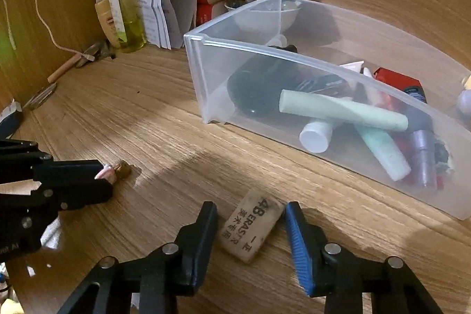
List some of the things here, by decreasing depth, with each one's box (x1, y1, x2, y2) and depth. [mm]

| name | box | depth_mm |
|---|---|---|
| red book | [196, 1, 227, 26] | 249 |
| beige eraser | [218, 189, 284, 263] | 109 |

